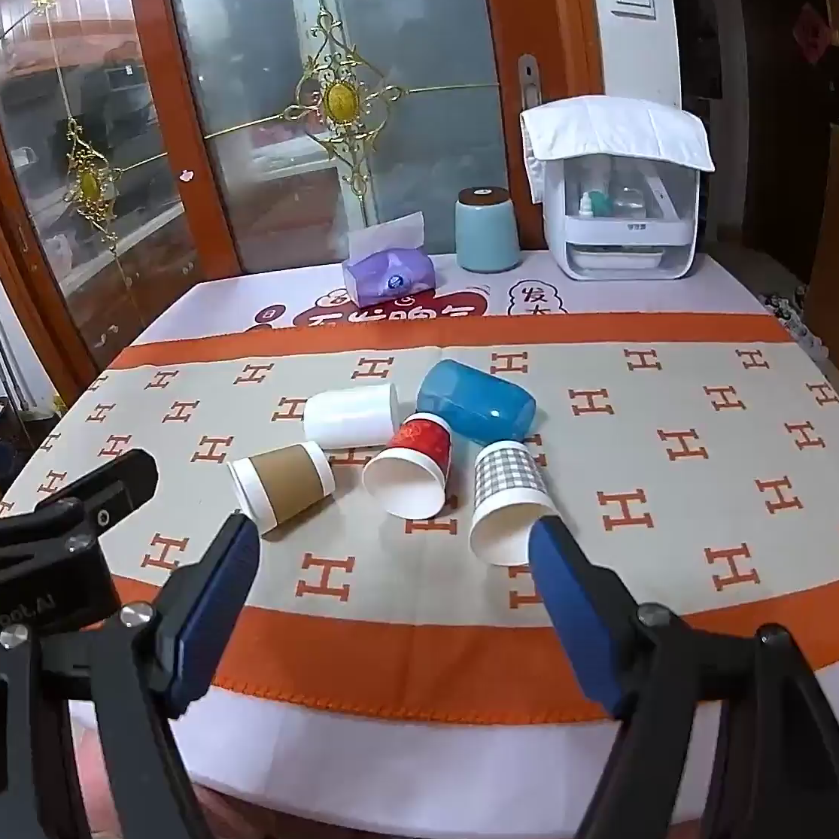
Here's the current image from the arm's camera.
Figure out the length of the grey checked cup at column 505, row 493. I'd say 10.3 centimetres.
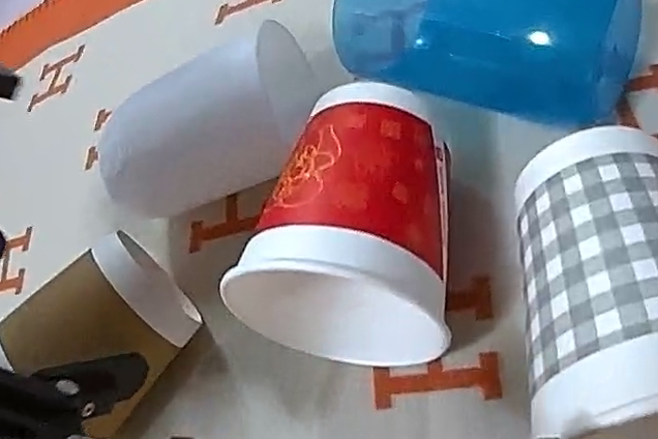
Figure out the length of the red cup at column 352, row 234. I'd say 9.4 centimetres.
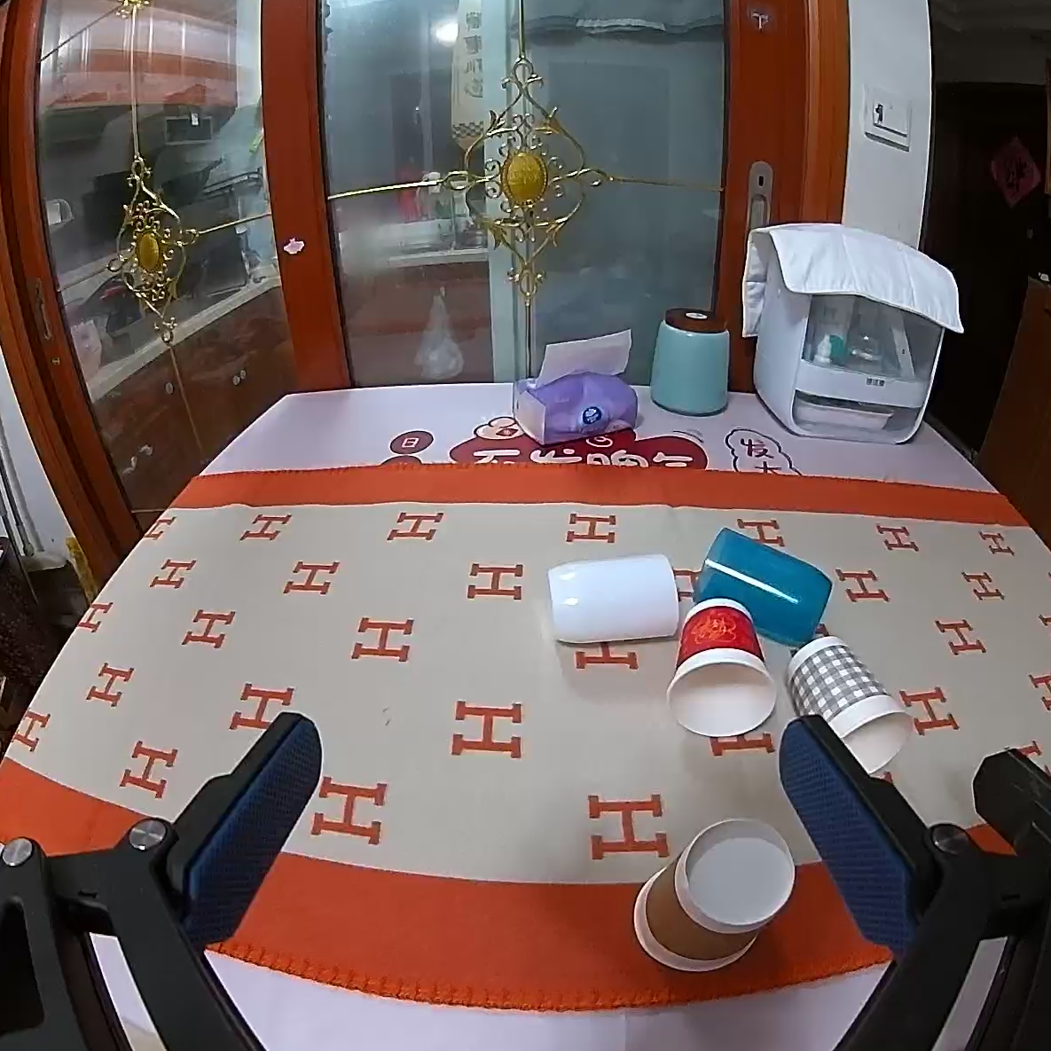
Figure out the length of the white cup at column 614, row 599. I'd say 9.3 centimetres.
